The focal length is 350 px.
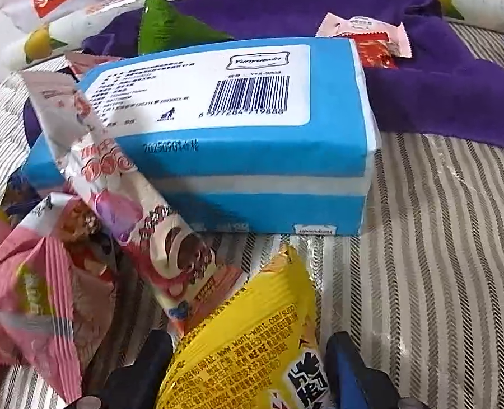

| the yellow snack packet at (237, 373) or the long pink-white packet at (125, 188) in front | The yellow snack packet. |
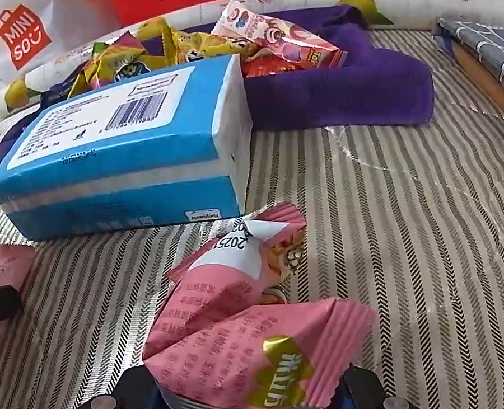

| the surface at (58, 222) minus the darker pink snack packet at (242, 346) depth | 114 millimetres. |
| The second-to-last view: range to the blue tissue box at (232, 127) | 120 millimetres. |
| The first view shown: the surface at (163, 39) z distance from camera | 257 millimetres. |
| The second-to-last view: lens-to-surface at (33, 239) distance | 106 millimetres. |
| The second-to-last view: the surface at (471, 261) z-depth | 133 millimetres. |
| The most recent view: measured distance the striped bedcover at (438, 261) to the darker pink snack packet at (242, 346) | 105 millimetres. |
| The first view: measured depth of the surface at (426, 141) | 187 millimetres. |
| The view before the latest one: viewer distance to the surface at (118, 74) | 165 millimetres. |
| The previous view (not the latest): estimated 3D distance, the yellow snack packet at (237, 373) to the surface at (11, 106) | 427 millimetres. |
